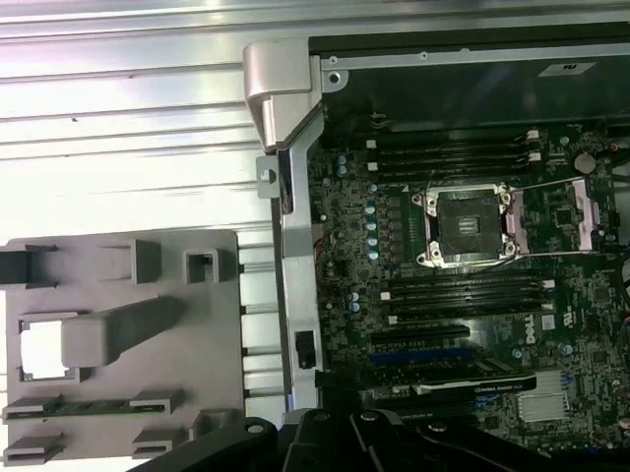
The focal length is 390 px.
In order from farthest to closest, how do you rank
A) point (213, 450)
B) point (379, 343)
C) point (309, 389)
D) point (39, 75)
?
point (39, 75) > point (379, 343) > point (309, 389) > point (213, 450)

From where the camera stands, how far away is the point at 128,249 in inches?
14.37

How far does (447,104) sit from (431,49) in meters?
0.098

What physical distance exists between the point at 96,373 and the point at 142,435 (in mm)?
72

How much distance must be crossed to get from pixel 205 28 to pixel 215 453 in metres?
0.398

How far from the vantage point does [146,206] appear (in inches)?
14.70

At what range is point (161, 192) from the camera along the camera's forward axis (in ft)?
1.230

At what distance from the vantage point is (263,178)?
8.82 inches

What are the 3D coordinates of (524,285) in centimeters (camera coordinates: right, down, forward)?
(19.3, 4.1, 35.7)

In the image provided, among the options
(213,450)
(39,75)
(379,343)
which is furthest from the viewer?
(39,75)

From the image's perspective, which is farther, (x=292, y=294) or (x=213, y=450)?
(x=292, y=294)

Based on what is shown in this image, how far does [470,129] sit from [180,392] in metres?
0.367

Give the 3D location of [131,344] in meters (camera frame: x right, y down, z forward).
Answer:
(-0.129, 0.073, 0.272)

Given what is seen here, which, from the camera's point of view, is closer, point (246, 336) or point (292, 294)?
point (292, 294)

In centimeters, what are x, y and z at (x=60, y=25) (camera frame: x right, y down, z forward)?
(-25.0, -21.2, 37.8)

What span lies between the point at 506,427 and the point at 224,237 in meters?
0.316

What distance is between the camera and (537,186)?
1.186 feet

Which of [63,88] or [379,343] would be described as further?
[63,88]

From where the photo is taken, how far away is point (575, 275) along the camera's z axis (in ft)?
1.188

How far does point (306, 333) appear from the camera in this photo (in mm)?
206

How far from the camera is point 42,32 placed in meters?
0.377

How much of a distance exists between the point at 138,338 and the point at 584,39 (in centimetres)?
34.4

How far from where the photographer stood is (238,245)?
37.5 centimetres
